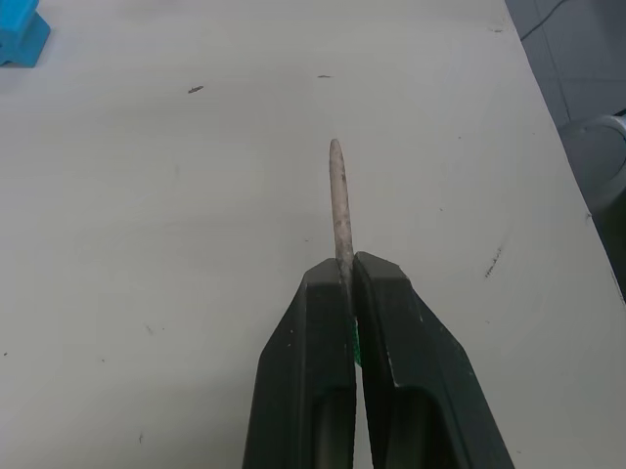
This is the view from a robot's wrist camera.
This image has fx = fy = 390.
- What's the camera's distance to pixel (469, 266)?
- 13.6cm
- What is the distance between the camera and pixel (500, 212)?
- 14.6cm
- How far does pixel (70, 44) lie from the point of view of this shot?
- 19.9cm
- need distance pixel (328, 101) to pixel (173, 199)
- 8.0cm
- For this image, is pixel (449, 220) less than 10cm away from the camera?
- No
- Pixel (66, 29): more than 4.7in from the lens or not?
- Yes
